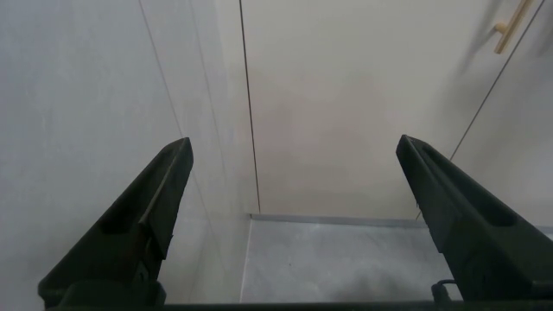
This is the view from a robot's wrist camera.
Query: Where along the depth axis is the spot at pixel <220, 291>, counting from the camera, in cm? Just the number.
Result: 49.8
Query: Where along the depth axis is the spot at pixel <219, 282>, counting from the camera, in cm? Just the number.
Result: 48.8
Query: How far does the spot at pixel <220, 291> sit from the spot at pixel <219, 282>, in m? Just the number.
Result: 0.022
